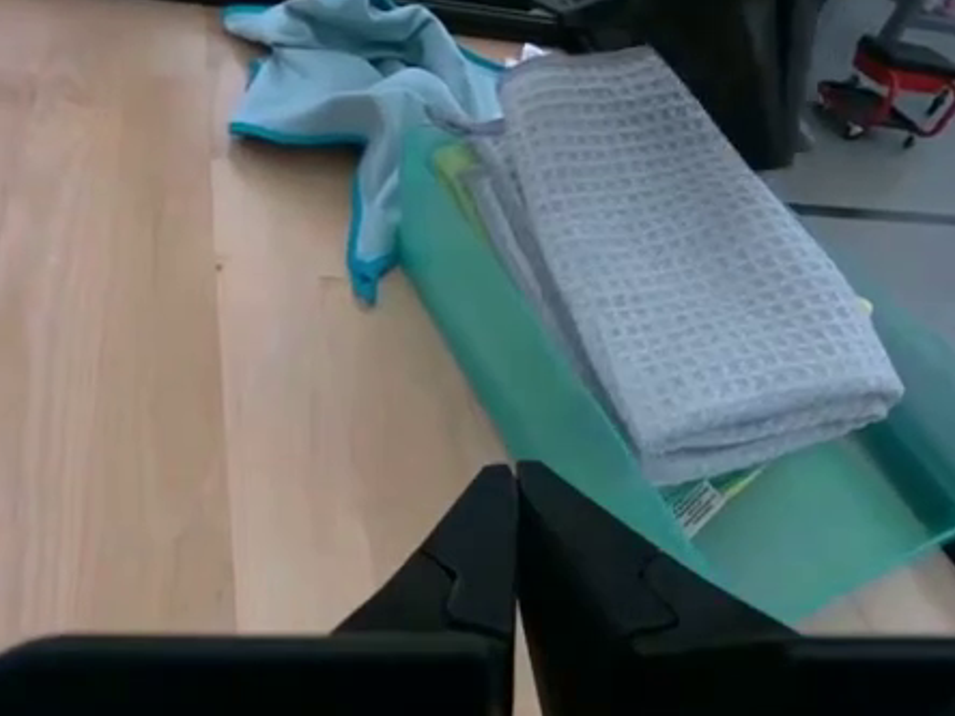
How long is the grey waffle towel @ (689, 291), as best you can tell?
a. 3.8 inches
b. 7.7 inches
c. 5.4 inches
b
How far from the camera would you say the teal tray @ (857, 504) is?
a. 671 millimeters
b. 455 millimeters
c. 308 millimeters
c
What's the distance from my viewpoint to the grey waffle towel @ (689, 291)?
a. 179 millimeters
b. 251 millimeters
b
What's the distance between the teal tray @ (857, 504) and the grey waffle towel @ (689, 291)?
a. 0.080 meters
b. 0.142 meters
b
